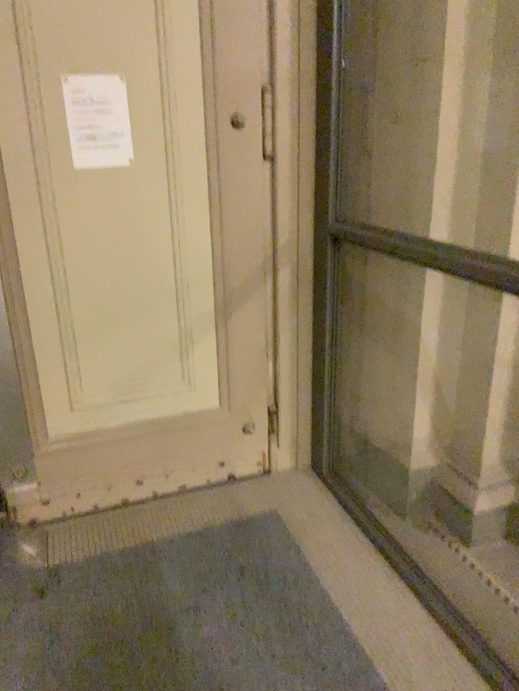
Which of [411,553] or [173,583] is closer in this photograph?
[173,583]

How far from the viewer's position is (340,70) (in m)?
2.20

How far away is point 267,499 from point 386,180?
1.40 m

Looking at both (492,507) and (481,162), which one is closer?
(481,162)

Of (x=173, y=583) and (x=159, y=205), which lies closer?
(x=173, y=583)

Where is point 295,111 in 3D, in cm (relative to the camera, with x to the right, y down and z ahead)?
(14, -86, 218)

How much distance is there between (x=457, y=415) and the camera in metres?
2.23

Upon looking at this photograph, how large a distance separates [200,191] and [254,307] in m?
0.53

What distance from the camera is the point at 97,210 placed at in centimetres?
207

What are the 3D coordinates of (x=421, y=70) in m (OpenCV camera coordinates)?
(0.54, -0.89, 1.90)

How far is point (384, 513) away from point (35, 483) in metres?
1.42

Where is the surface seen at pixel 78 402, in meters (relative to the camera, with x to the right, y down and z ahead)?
(-0.71, 0.25, 2.27)

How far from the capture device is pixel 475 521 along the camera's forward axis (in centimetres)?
218

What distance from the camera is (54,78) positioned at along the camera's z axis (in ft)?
6.23

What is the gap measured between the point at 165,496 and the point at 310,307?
103cm

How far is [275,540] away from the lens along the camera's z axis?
7.27 ft

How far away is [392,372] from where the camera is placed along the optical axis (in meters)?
2.31

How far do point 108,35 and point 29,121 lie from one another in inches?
15.3

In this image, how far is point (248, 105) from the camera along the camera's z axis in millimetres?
2135

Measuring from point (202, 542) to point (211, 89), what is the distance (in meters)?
1.69

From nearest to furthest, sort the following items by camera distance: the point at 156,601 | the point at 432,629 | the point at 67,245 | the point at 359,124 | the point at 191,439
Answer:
the point at 432,629, the point at 156,601, the point at 67,245, the point at 359,124, the point at 191,439

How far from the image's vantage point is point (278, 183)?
2271 mm

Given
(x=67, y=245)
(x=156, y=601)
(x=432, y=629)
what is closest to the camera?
(x=432, y=629)
